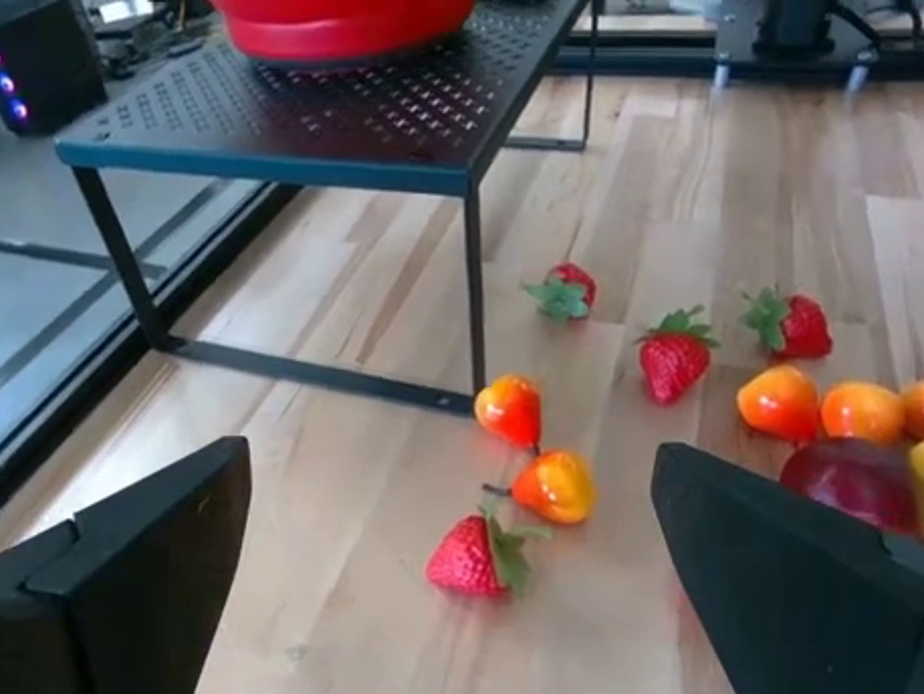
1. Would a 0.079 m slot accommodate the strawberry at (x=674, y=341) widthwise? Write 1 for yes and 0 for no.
1
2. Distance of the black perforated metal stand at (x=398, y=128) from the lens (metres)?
The camera is 0.285 m from the black perforated metal stand at (x=398, y=128).
